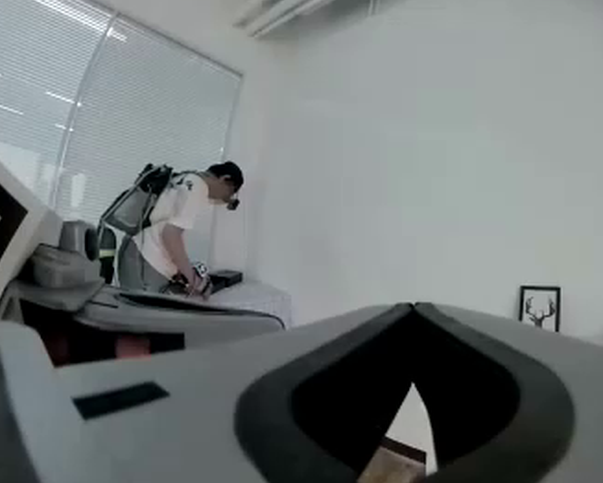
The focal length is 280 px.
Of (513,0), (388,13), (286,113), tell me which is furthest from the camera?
(286,113)

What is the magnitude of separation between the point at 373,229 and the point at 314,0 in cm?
168.0

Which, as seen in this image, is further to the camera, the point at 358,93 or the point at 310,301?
the point at 310,301

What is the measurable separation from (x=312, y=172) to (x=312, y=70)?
864 mm

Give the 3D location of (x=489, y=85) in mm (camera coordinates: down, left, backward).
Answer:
(-689, -802, -909)

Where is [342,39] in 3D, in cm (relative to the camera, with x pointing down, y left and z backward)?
(-147.1, -19.5, -173.6)

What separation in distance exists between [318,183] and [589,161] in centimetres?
149.5

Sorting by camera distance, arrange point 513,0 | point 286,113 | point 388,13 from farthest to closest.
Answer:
point 286,113
point 388,13
point 513,0

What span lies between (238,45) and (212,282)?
1.908 m

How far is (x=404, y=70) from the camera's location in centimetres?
128.4

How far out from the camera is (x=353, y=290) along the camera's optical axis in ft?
5.006

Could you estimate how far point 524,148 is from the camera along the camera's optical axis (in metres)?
0.811

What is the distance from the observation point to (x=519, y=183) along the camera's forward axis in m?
0.841

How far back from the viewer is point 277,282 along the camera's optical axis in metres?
2.070

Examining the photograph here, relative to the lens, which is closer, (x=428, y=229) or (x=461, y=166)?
(x=461, y=166)

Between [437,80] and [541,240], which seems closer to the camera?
[541,240]

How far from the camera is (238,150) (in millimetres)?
2320

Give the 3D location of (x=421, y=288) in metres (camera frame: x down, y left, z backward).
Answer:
(0.232, -0.521, -1.204)

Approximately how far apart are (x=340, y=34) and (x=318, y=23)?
42.8cm

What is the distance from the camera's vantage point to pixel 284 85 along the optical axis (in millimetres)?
2242

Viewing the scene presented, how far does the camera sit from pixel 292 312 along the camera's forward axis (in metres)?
1.935

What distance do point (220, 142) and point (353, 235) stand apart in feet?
4.525

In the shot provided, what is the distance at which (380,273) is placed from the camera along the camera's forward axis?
4.531 ft
